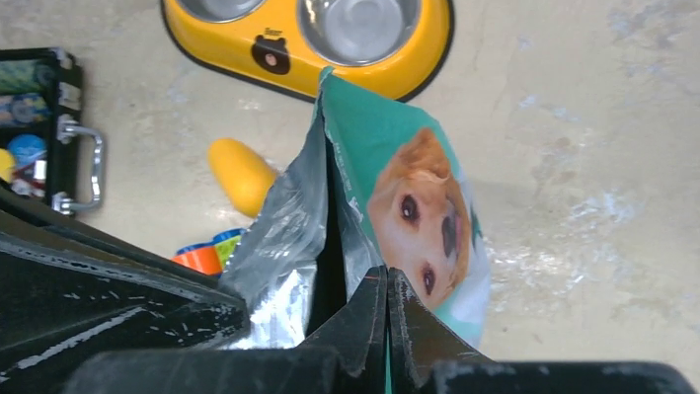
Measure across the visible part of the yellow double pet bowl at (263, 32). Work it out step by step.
True size ~ 34.4 cm
Edge pixels: (175, 41), (450, 41)
Size in the image = 450 - 175 = 275 px
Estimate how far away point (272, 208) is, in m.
0.162
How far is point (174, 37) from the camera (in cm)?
54.3
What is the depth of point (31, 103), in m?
0.514
